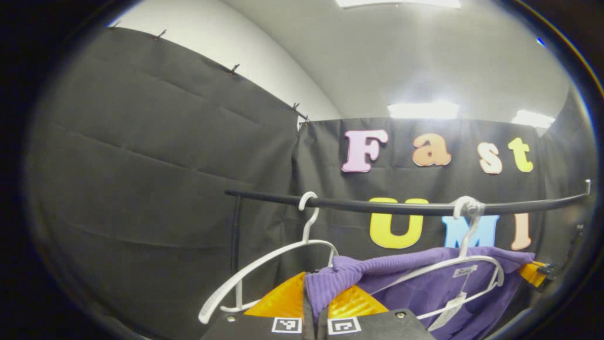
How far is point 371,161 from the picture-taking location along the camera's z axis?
1052 millimetres

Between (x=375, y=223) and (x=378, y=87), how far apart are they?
2301mm

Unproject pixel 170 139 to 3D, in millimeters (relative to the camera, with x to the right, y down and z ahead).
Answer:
(-615, -168, 713)

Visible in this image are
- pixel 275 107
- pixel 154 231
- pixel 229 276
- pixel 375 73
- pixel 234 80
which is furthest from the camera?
pixel 375 73

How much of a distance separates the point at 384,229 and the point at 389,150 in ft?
1.71

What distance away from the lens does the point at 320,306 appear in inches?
3.08

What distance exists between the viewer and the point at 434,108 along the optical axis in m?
2.28

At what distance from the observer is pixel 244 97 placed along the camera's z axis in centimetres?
110.3

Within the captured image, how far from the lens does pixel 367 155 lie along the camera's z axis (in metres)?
1.08

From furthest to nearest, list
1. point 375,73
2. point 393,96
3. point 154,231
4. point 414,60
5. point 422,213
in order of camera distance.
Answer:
point 393,96 → point 375,73 → point 414,60 → point 154,231 → point 422,213

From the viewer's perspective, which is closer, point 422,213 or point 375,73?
point 422,213

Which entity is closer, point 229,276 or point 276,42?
point 229,276

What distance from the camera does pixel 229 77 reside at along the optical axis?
102.6 centimetres

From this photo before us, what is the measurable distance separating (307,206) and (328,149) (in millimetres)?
916

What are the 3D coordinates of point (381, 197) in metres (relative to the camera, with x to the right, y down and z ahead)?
(0.431, 0.170, 0.937)

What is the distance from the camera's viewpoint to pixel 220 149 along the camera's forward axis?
929mm

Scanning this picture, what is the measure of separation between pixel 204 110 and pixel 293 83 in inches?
51.76

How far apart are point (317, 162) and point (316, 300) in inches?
44.72

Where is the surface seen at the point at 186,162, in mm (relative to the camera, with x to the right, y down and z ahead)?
(-549, -43, 768)

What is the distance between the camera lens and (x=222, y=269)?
79.8 cm

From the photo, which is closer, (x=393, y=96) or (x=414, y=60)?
(x=414, y=60)

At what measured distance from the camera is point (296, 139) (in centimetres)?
137.8

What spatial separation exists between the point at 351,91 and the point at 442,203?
2.33 m
